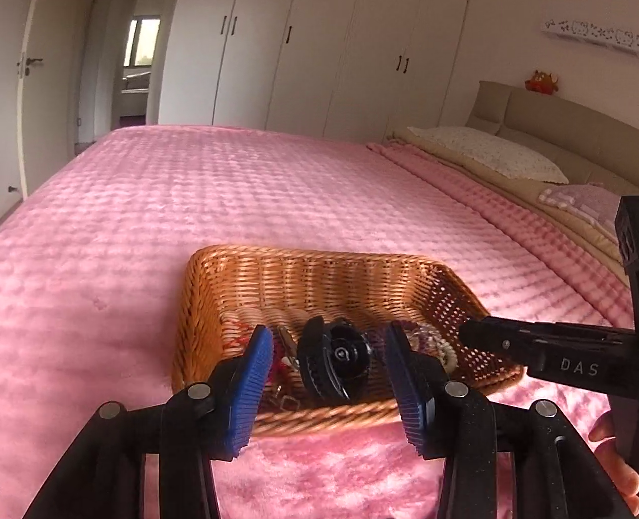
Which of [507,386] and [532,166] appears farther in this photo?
[532,166]

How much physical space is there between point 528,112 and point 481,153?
0.666 m

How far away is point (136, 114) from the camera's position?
3336mm

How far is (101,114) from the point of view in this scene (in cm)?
265.3

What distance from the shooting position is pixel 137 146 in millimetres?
757

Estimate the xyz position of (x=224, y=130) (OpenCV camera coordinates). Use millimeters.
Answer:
(-373, -503, 1103)

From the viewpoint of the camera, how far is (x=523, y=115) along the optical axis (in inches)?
52.50

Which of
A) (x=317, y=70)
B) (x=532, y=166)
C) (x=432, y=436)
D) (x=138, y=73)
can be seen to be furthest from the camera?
(x=138, y=73)

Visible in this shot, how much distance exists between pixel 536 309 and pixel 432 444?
0.502 m

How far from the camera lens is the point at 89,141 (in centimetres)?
272.1

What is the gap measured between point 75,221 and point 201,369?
371mm

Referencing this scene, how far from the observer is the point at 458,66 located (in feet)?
6.424

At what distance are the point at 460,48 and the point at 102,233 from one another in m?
2.665

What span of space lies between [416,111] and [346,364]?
7.830 feet

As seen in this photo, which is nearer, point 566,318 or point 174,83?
point 566,318

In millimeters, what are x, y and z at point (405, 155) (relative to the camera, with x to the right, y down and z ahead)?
(377, -460, 1285)

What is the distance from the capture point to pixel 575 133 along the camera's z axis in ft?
3.473

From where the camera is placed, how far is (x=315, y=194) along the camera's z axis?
643 mm

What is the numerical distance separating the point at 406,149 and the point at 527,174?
613 mm

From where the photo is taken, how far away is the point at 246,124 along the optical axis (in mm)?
1832

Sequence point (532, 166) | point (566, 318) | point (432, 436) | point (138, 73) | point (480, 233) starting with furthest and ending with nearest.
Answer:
1. point (138, 73)
2. point (532, 166)
3. point (480, 233)
4. point (566, 318)
5. point (432, 436)

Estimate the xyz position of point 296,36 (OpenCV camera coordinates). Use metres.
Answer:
(-0.157, -1.406, 1.587)
